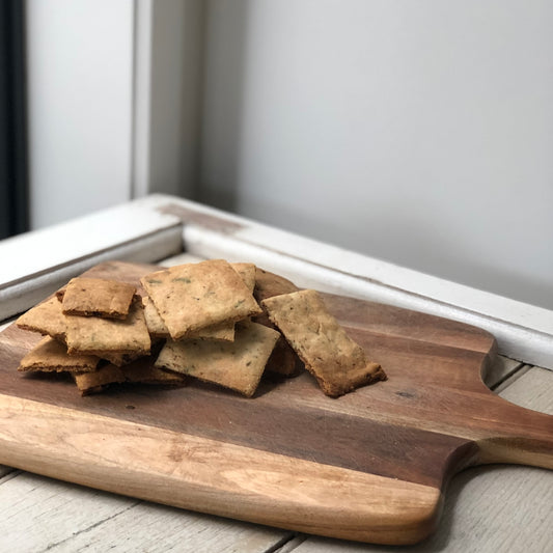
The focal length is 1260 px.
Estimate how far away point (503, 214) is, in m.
0.839
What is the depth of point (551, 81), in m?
0.788
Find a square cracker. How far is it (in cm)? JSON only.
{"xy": [223, 358], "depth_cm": 66.0}
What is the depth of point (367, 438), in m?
0.634
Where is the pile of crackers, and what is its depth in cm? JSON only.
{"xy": [194, 331], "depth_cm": 64.6}
